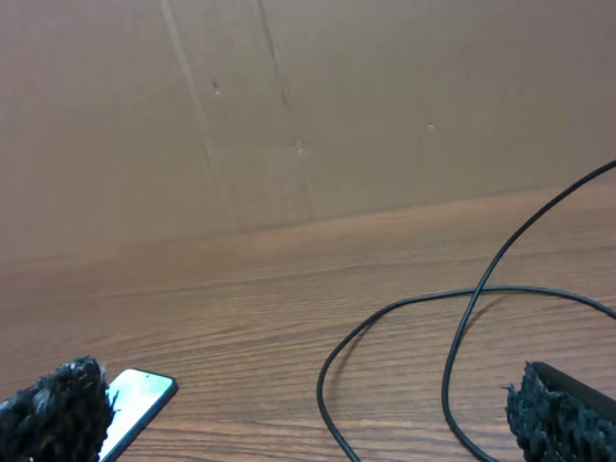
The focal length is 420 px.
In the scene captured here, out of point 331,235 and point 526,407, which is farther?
point 331,235

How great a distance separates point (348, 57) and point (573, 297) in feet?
1.289

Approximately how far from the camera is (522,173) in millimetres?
568

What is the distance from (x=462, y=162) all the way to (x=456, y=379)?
0.349m

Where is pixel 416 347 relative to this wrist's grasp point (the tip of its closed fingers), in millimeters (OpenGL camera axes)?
(93, -68, -268)

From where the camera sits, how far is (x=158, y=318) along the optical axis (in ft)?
1.722

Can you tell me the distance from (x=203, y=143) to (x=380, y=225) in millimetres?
302

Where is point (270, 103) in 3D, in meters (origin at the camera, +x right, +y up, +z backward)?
(-0.054, 0.185, -0.604)

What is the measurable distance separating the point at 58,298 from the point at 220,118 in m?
0.383

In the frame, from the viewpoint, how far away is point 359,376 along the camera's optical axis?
351 mm

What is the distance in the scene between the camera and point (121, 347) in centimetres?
49.0

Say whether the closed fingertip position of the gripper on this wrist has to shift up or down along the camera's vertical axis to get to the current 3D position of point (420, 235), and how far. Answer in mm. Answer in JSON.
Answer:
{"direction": "up", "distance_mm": 29}

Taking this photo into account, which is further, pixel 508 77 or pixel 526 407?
pixel 508 77

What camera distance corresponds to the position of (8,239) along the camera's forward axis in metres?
0.838

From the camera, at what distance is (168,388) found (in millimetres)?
387

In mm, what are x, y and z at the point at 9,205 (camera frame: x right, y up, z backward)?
(-566, 48, -800)

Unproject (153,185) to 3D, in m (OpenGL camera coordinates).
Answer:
(-0.260, 0.077, -0.708)

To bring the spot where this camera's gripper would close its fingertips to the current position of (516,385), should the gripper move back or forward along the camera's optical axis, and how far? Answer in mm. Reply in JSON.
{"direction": "forward", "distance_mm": 206}

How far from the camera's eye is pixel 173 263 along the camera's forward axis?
66.8 centimetres

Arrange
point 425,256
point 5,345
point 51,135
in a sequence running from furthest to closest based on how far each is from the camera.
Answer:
point 51,135, point 5,345, point 425,256

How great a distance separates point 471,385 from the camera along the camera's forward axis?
0.312m

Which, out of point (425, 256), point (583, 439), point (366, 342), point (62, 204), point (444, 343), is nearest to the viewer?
point (583, 439)

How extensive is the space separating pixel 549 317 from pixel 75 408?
0.373 m

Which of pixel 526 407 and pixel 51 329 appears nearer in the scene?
pixel 526 407

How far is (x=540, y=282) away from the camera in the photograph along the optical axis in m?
0.395

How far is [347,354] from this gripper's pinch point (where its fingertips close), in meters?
0.296

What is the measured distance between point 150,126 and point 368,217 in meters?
0.372
